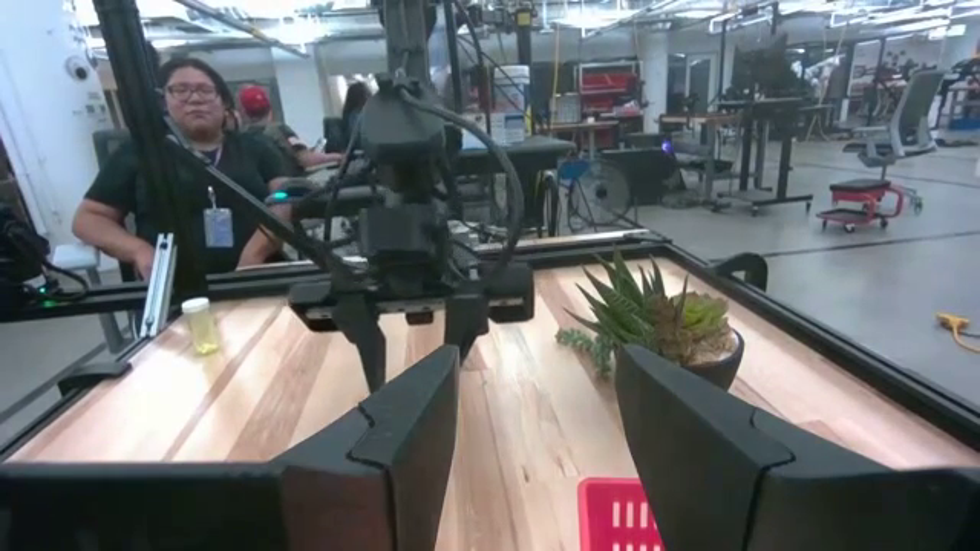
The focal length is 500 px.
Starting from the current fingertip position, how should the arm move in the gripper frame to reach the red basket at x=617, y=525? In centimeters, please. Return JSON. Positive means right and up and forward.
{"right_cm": 5.5, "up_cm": -15.6, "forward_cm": 10.1}
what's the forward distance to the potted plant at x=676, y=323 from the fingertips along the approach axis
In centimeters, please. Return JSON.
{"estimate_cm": 24.7}
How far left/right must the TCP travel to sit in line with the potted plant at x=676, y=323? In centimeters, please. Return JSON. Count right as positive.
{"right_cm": 12.9}
